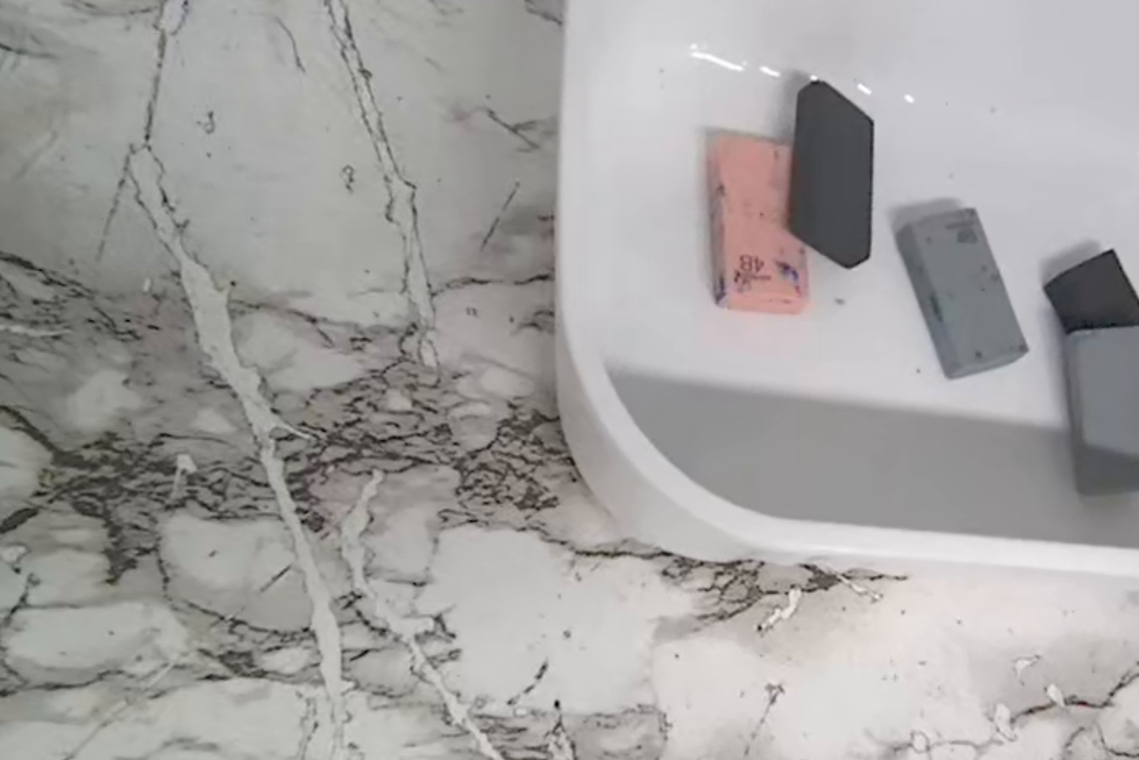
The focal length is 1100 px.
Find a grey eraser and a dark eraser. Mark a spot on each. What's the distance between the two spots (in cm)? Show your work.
Grey eraser: pixel (977, 335), depth ≈ 30.7 cm
Dark eraser: pixel (834, 130), depth ≈ 30.3 cm
Gap across the image ≈ 6.6 cm
Depth gap = 30.7 - 30.3 = 0.4 cm
Straight-line distance = √(gap across the image² + depth gap²) = √(6.6² + 0.4²) = 6.6 cm
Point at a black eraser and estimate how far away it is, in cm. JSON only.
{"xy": [1097, 301], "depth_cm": 32.4}
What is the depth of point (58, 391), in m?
0.237
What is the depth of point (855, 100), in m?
0.320
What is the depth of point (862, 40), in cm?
30.9
